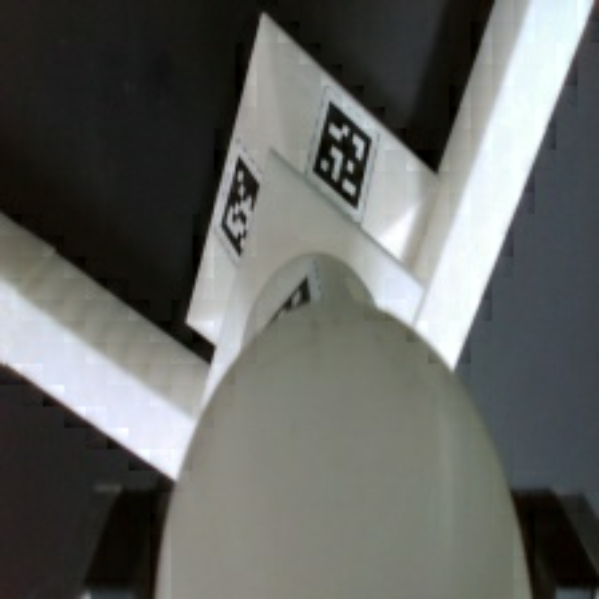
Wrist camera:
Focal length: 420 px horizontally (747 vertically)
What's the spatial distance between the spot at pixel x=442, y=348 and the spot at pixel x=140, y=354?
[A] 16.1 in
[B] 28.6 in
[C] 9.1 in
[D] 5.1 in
[D] 5.1 in
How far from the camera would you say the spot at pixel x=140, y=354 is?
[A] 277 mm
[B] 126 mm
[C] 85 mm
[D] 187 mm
[D] 187 mm
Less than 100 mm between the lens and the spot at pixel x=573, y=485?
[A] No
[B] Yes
[A] No
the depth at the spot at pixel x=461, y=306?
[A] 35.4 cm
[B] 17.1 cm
[B] 17.1 cm
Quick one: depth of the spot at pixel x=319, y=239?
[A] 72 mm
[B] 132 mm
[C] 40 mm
[B] 132 mm
